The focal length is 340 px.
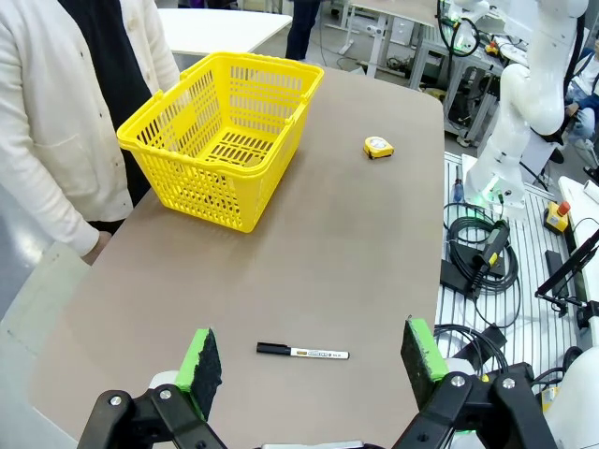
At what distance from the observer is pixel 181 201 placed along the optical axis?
0.578 meters

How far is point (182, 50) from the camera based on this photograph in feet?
3.710

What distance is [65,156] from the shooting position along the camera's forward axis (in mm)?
524

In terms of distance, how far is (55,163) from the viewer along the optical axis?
1.714ft

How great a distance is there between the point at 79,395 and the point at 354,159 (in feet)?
2.360

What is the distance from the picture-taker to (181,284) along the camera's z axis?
1.744 ft

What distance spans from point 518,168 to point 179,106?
0.913 m

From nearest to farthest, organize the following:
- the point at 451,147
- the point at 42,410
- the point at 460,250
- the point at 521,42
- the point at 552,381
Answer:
1. the point at 42,410
2. the point at 552,381
3. the point at 460,250
4. the point at 521,42
5. the point at 451,147

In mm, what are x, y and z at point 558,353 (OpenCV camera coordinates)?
(655, 316, 629)

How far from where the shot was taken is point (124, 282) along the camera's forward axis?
0.522 metres

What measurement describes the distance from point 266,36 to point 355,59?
2.122 metres

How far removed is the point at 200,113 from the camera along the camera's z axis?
670 mm

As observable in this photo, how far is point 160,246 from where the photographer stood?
0.572m

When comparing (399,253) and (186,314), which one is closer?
(186,314)

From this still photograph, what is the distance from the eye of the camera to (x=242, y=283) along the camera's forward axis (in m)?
0.544

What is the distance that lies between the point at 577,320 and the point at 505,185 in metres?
0.450

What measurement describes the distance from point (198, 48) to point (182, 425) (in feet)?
4.412

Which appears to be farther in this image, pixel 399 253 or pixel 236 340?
pixel 399 253

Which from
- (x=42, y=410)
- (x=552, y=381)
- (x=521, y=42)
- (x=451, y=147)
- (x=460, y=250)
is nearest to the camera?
(x=42, y=410)

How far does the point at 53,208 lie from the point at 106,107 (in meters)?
0.216

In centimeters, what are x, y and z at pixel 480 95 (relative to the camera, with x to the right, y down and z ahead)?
(139.3, -100.8, 219.2)

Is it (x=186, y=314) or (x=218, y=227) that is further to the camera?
(x=218, y=227)

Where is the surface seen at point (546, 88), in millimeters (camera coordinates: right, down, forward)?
(572, -322, 583)
